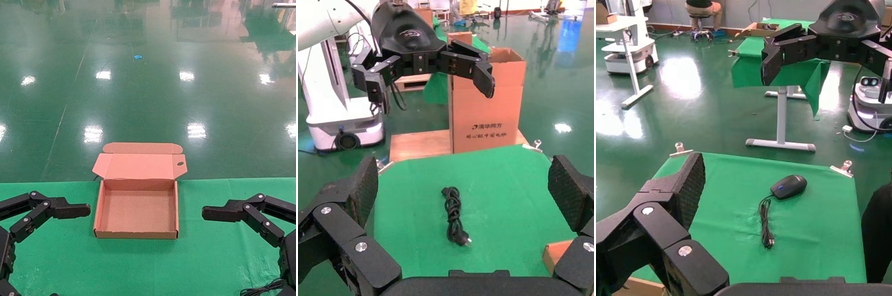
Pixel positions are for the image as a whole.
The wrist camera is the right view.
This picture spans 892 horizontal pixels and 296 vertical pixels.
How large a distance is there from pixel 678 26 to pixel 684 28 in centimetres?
12.3

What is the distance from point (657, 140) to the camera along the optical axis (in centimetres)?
259.7

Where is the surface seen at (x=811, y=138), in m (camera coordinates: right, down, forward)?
(0.613, -0.081, 2.586)

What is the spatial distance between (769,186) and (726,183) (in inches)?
5.07

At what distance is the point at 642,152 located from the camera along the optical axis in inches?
96.89

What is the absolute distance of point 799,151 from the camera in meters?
2.422

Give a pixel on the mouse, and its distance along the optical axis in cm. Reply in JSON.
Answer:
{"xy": [790, 186], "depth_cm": 83.2}

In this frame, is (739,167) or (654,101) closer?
(739,167)

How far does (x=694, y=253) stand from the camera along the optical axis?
8.7 centimetres

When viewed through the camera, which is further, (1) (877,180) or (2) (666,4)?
(2) (666,4)

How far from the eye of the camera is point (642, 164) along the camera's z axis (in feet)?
7.608

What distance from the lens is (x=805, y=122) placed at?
282.9 centimetres

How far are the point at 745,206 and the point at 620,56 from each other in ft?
12.088

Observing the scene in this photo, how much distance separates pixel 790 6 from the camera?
5.138m

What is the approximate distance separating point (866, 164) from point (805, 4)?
3890mm

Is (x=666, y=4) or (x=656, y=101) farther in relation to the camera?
(x=666, y=4)

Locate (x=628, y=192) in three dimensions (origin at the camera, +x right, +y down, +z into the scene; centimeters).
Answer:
(-77.1, 29.7, 207.7)

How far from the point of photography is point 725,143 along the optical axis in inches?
101.48
